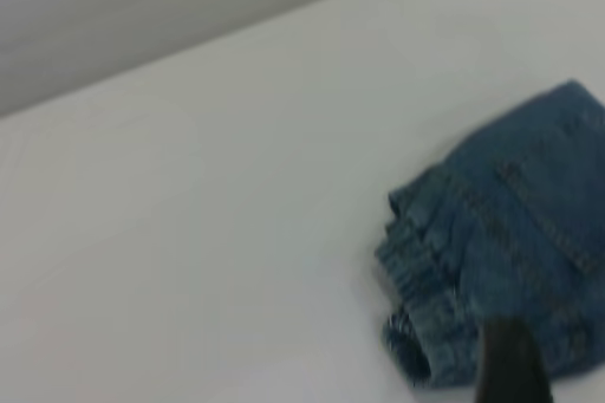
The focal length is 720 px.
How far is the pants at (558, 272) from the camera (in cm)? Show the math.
Real span: about 23.8 cm
Endpoints: (499, 117), (595, 367)
Span in the image = sqrt((595 - 499)^2 + (367 - 117)^2) = 268 px
Depth = focal length * real span / span in the image = 720 * 23.8 / 268 = 63.9 cm
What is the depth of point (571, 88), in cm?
67.5
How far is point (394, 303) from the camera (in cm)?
58.6
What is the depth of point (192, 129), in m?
0.68
